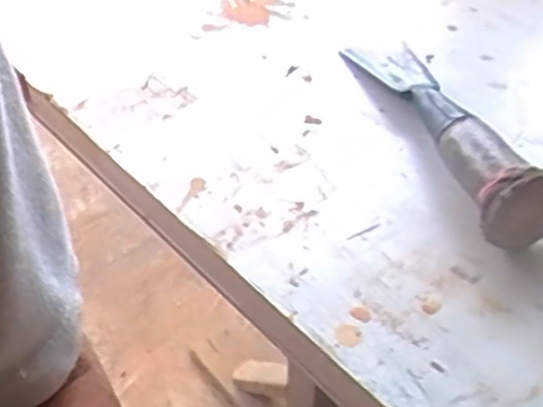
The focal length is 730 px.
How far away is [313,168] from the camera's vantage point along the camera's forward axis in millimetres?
507

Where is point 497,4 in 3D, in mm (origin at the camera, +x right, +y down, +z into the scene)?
(200, -176, 661)

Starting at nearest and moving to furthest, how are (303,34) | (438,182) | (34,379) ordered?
(34,379) → (438,182) → (303,34)

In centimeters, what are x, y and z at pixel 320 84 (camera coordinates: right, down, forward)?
(3.9, -9.3, 57.9)

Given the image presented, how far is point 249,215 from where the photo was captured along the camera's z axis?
0.472 meters

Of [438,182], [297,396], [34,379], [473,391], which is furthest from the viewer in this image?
[297,396]

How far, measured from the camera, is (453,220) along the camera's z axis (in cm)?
46.1

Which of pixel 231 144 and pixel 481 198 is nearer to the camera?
pixel 481 198

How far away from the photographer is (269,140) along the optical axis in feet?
1.726

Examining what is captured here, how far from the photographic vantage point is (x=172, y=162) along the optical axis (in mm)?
508

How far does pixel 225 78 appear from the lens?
0.580 meters

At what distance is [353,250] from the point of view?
1.477ft

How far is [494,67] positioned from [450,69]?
0.034 meters

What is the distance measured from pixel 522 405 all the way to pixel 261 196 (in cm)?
20.5

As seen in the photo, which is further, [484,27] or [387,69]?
[484,27]

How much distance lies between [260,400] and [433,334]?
0.955 meters

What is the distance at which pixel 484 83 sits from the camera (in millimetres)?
592

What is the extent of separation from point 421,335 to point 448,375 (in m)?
0.027

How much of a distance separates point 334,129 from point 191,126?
0.347 ft

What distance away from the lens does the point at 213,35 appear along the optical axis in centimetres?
61.6

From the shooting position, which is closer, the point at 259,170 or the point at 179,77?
the point at 259,170

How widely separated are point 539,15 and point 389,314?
359 mm

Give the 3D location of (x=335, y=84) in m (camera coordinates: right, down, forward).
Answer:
(0.050, -0.093, 0.579)
